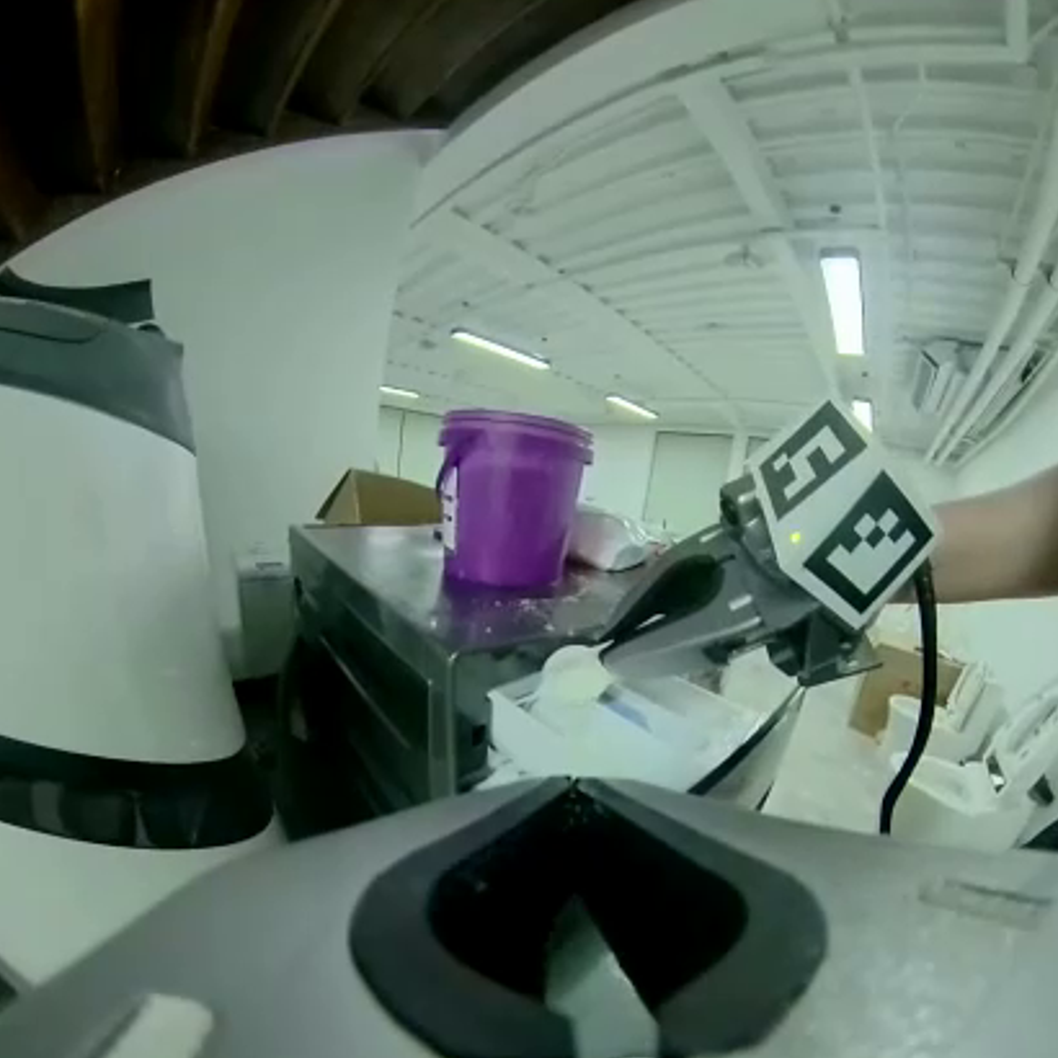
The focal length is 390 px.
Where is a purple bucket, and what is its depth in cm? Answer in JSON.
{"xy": [507, 486], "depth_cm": 35.3}
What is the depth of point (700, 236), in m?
1.74
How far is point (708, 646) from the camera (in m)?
0.20
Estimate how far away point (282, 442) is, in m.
1.18
